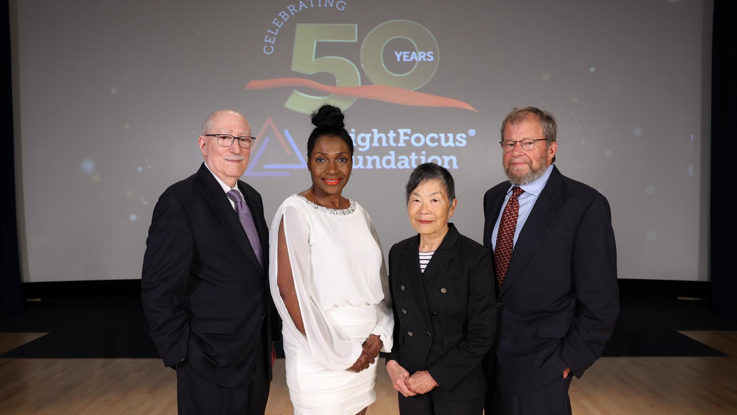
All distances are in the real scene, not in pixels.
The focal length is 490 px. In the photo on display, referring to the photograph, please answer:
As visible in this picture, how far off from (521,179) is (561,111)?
5.00 meters

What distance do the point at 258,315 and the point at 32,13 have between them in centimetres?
673

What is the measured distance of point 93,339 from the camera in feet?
16.4

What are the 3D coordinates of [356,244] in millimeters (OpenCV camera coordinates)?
(-52, 156, 2035)

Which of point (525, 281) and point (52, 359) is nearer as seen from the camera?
point (525, 281)

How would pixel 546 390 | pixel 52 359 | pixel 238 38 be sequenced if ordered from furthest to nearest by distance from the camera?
pixel 238 38
pixel 52 359
pixel 546 390

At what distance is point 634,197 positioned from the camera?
6.56 m

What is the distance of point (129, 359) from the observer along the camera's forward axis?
174 inches

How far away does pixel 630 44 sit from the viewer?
21.1 feet

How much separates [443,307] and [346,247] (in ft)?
1.49

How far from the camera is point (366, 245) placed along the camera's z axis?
207cm

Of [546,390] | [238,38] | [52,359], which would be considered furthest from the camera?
[238,38]

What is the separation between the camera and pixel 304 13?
6.30 metres

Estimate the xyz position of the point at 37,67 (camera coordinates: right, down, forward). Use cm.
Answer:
(-443, -188, 653)

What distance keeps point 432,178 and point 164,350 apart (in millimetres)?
1213

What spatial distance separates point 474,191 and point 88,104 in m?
5.28

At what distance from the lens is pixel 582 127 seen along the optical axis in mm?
6488

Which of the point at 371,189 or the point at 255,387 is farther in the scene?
the point at 371,189

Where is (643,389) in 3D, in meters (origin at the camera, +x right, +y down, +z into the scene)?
(2.10, 1.39, 3.73)

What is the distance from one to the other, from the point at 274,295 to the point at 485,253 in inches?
33.7

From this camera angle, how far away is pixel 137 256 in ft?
21.6

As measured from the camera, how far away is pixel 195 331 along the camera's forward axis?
193 centimetres
